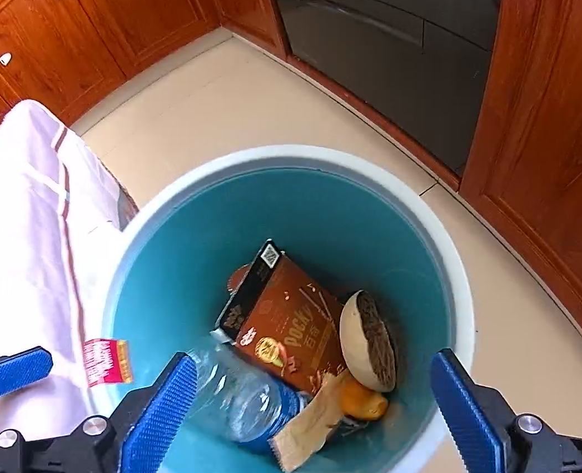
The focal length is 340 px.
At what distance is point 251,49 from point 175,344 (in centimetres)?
116.6

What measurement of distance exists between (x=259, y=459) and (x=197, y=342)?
123 millimetres

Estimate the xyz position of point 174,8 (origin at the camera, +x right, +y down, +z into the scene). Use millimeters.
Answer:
(-433, -836, 992)

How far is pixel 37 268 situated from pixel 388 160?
0.710m

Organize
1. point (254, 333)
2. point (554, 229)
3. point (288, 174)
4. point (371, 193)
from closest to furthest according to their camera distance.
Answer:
point (371, 193), point (288, 174), point (254, 333), point (554, 229)

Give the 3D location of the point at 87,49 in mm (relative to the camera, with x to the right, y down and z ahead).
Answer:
(-721, -672, 914)

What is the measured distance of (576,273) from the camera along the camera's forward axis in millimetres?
376

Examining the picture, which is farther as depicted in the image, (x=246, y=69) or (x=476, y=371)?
(x=246, y=69)

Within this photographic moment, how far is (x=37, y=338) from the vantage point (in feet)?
0.529

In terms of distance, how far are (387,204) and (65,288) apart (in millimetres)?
243

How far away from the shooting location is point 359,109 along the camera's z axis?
72.9 cm

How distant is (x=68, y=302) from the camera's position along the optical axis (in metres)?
0.217

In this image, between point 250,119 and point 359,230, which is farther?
point 250,119

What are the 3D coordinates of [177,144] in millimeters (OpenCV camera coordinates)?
(-337, -277, 953)

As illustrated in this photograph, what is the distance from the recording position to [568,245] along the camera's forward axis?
0.370 metres

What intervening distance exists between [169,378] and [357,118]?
846 mm

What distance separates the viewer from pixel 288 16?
727 millimetres

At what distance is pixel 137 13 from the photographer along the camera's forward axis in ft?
3.047

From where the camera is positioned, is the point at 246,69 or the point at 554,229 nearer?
the point at 554,229

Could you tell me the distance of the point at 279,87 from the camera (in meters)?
0.970

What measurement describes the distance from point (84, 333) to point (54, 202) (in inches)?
6.36

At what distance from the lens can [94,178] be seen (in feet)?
1.391

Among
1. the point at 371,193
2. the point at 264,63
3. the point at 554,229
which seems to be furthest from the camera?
the point at 264,63
